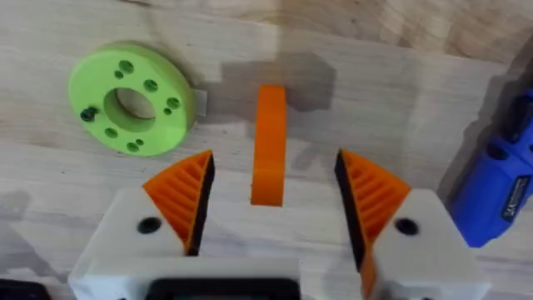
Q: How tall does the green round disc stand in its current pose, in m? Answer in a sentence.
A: The green round disc rises 0.025 m from the table.
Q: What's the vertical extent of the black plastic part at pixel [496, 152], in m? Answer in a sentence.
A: In this pose, the height of the black plastic part at pixel [496, 152] is 0.033 m.
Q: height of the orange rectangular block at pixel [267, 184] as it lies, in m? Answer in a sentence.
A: As it sits, the orange rectangular block at pixel [267, 184] is 0.087 m tall.
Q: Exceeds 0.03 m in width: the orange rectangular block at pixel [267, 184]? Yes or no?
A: No
